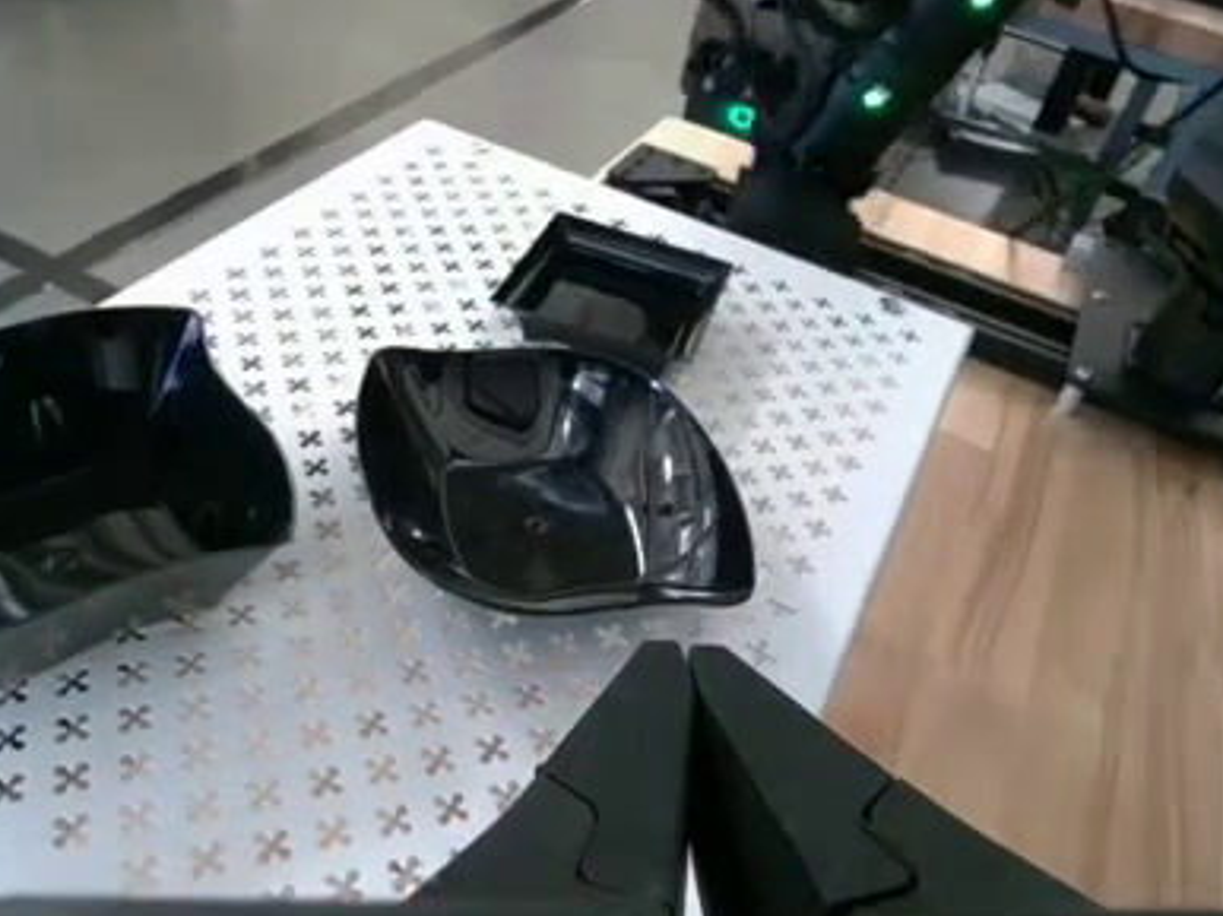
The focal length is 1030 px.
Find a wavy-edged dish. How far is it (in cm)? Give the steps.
Location: (549, 486)
Opposite edges: (373, 486), (728, 471)
Size in the image = √((728 - 373)² + (486 - 471)²) = 355 px
Real size ≈ 8.1 cm
Distance = focal length × real size / size in the image = 1030 × 8.1 / 355 = 23.5 cm
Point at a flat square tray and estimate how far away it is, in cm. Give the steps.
Location: (606, 280)
Opposite edges: (515, 264), (703, 319)
Size in the image = √((703 - 515)² + (319 - 264)²) = 196 px
Real size ≈ 6.1 cm
Distance = focal length × real size / size in the image = 1030 × 6.1 / 196 = 32.1 cm
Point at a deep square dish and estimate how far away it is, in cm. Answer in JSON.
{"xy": [14, 489], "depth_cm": 23.4}
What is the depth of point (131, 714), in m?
0.202
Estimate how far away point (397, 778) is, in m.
0.202
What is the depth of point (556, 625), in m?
0.236
